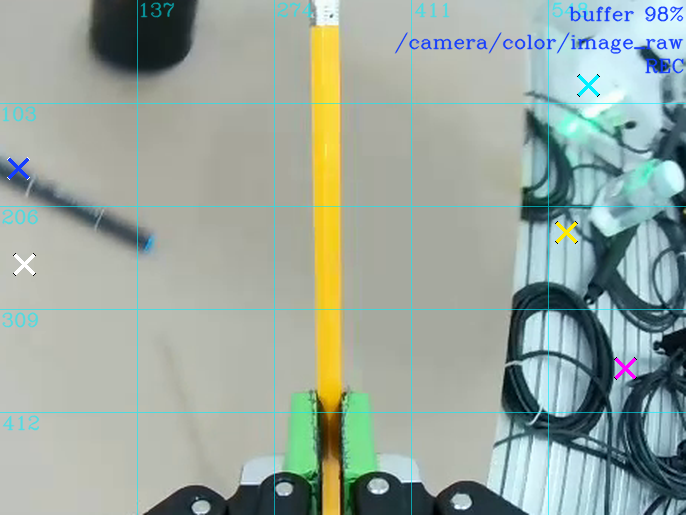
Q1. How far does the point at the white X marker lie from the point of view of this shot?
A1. 28.4 cm

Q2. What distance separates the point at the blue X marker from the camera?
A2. 30.1 cm

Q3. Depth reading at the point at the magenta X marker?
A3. 63.1 cm

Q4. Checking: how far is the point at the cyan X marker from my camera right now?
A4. 71.4 cm

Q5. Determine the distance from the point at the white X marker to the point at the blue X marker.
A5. 6.7 cm

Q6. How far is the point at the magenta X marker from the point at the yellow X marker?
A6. 19.7 cm

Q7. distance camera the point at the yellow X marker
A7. 67.4 cm

